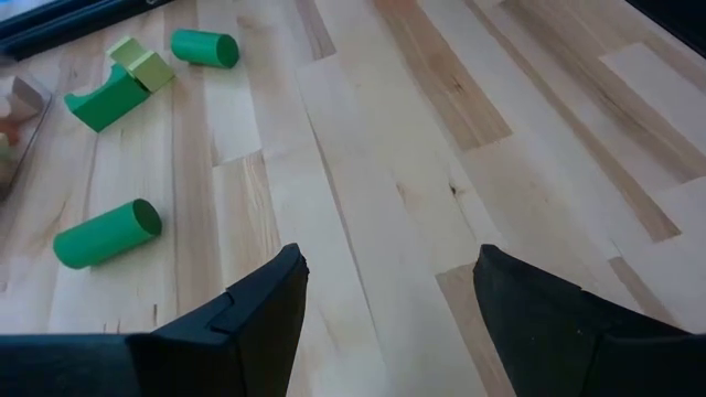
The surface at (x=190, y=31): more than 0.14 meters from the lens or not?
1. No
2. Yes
2.
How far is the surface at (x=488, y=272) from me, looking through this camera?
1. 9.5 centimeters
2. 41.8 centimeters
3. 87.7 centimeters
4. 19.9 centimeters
1.
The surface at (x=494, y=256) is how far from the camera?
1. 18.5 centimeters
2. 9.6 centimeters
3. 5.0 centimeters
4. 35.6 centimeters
2.
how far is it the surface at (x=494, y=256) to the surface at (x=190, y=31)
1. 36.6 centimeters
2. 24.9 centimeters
1.
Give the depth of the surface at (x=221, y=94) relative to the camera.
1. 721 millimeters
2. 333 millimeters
2.
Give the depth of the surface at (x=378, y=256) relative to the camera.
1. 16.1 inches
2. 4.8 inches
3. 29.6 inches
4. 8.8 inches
4.
